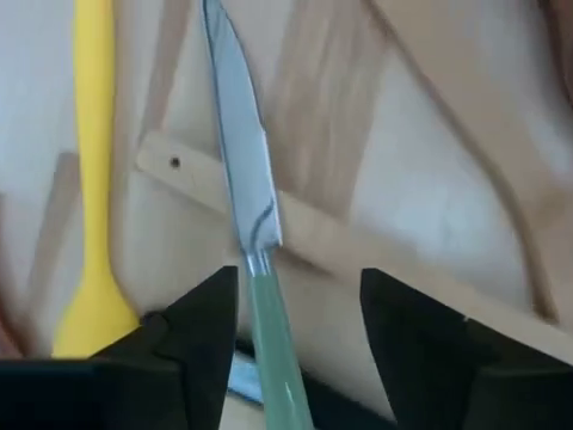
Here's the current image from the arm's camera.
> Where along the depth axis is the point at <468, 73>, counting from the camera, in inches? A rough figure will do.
7 in
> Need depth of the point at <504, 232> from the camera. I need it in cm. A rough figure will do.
17 cm
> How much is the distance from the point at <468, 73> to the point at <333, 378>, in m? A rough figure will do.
0.14 m
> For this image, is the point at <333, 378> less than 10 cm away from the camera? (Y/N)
N
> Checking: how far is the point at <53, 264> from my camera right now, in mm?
172 mm
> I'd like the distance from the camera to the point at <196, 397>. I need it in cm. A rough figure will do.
7 cm
